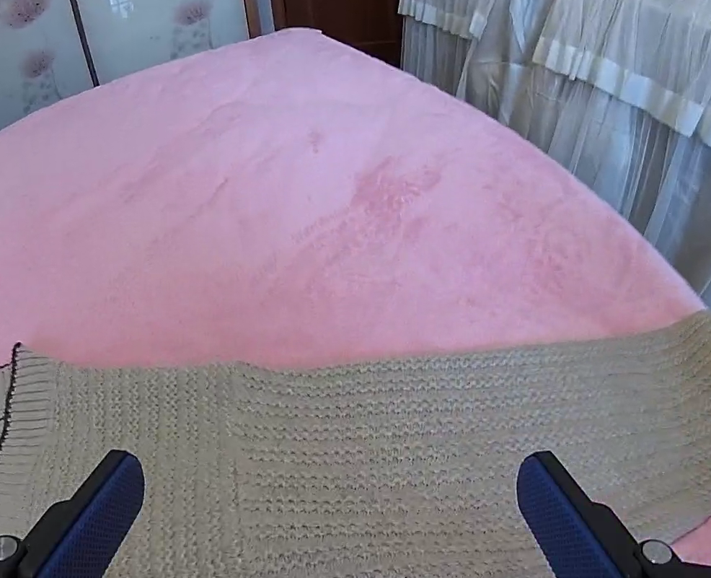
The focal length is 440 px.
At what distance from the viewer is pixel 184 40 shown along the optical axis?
61.74 inches

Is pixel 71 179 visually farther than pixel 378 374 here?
Yes

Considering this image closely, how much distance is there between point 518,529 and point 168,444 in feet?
0.625

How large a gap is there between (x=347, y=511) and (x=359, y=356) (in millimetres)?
106

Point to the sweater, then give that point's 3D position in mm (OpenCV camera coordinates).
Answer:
(298, 474), at (-28, 92, 206)

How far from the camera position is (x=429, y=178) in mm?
429

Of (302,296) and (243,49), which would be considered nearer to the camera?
(302,296)

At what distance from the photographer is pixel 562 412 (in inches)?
9.11

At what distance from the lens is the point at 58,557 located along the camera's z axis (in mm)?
56

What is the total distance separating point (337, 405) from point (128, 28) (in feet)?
6.204

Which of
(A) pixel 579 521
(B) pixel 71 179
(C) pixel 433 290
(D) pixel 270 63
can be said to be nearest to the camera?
(A) pixel 579 521

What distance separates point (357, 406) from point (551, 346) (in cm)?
13.4

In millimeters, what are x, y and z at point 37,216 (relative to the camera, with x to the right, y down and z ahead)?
(-414, -106, 472)

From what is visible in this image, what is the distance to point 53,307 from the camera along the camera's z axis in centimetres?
33.3

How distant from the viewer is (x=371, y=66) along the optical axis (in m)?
0.754

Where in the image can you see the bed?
(255, 200)

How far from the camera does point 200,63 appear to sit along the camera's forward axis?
38.37 inches

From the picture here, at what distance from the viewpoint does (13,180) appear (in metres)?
0.590

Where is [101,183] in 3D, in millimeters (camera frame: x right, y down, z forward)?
(-333, -148, 511)
